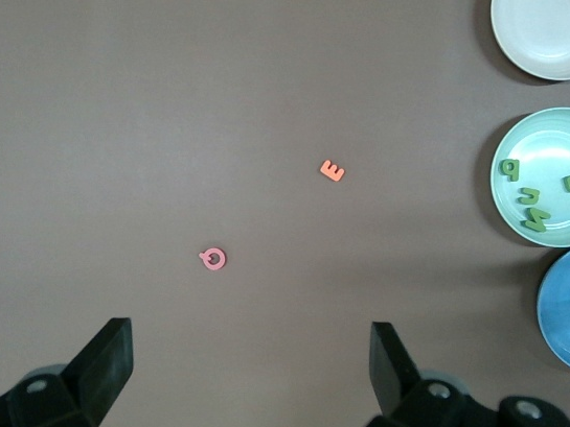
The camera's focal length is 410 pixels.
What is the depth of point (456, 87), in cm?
59.1
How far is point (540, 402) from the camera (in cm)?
9.7
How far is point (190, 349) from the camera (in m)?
0.608
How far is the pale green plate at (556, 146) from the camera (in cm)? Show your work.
True size ≈ 19.5 cm
Edges: (549, 109), (549, 246)
Apparent size = 246 - 109 = 137 px
Distance from the camera = focal length · true size / apparent size = 410 · 19.5 / 137 = 58.4 cm
